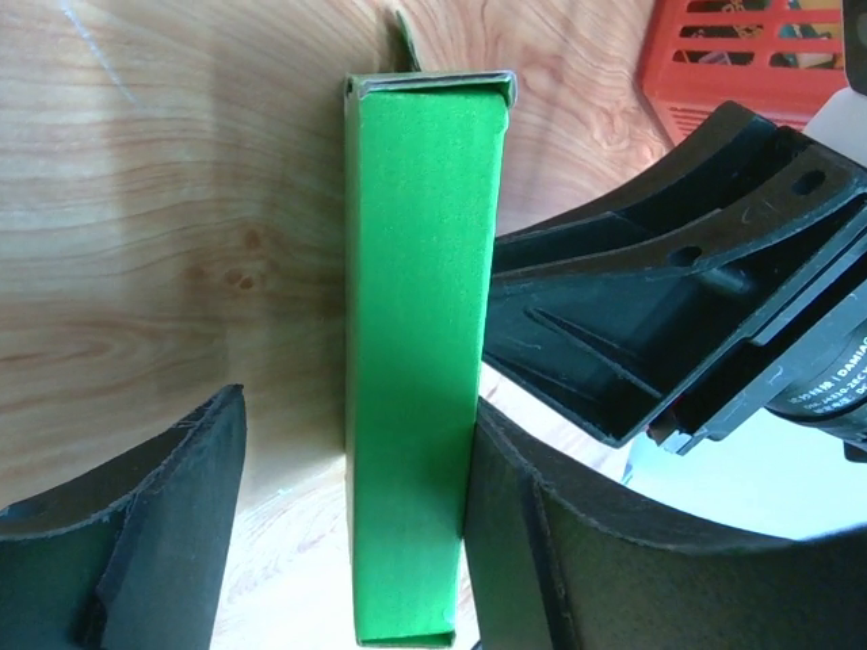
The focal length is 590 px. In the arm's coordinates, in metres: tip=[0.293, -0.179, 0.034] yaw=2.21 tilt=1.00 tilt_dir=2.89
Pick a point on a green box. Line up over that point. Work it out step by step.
Green box: at (427, 121)
Going straight down, the gripper lands at: (264, 368)
Gap right in the image ≈ -0.015 m (measured parallel to the ground, though from here the point appears right of the landing spot)
Gap up in the image ≈ 0.067 m
Image right, in the arm's axes = (cos(yaw), sin(yaw)) = (cos(2.21), sin(2.21)) = (-0.597, 0.803)
Image up, in the arm's axes = (-sin(yaw), cos(yaw)) = (-0.803, -0.597)
Move = gap right × image right + gap up × image up = -0.015 × (-0.597, 0.803) + 0.067 × (-0.803, -0.597) = (-0.045, -0.052) m
Goal = tip + move = (0.293, -0.179) + (-0.045, -0.052) = (0.248, -0.231) m
Distance to move = √((-0.045)² + (-0.052)²) = 0.069 m
Lined up before the move (within 0.02 m)? 0.069 ≥ 0.02, so no
